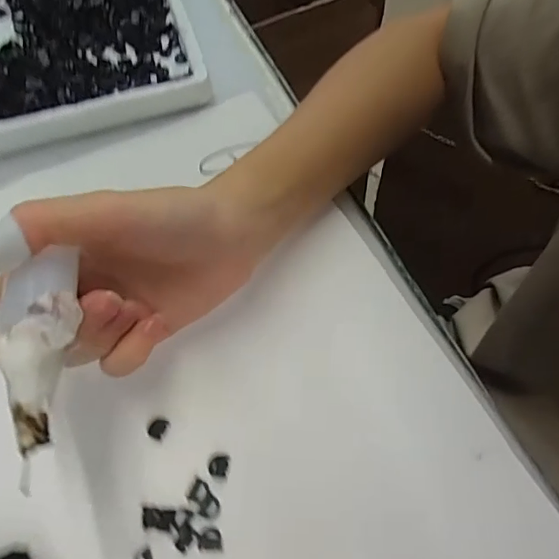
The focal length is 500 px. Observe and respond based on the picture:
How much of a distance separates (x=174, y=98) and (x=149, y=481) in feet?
0.796

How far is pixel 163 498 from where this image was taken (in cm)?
22.1

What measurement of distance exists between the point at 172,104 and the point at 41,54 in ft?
0.331

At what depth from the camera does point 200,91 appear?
1.127 ft

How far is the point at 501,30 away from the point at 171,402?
255 millimetres

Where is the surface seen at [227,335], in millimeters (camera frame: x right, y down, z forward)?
(-27, 29, 259)

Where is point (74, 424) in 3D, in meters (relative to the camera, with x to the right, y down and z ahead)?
(-0.094, 0.067, 0.227)

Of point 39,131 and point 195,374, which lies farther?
point 39,131

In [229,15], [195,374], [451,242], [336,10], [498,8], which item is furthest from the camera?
[451,242]

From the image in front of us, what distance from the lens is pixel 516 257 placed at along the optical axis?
0.493m

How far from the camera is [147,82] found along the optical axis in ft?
1.150

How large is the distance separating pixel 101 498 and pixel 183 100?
0.251m

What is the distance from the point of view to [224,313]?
0.263m

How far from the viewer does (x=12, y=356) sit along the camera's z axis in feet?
0.519

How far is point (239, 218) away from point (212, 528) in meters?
0.136

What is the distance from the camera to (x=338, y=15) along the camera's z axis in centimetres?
54.3

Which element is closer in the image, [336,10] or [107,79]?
[107,79]

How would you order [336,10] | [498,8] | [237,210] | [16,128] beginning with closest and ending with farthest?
1. [237,210]
2. [498,8]
3. [16,128]
4. [336,10]

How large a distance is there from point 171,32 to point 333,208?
0.194m

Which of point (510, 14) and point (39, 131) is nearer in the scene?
point (510, 14)

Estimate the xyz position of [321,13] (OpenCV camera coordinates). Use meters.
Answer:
(0.042, -0.273, 0.536)

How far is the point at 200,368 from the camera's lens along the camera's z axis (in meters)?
0.251

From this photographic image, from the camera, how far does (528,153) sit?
0.278 m
